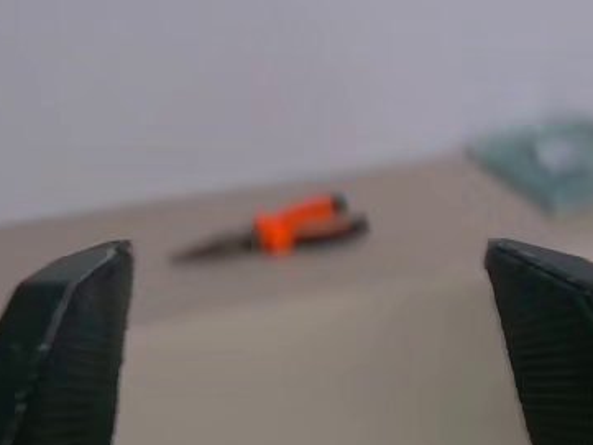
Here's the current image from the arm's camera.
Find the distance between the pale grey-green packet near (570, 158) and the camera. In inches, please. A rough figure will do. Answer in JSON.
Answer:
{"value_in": 23}
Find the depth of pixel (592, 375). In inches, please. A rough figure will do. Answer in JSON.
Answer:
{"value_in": 3}
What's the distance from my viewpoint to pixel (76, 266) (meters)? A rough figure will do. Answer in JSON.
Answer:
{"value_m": 0.08}
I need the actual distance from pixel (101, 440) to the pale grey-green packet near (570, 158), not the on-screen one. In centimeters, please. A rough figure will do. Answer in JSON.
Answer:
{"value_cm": 58}
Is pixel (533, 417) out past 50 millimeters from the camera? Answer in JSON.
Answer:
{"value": true}
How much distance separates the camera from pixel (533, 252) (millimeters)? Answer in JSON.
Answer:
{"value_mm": 95}
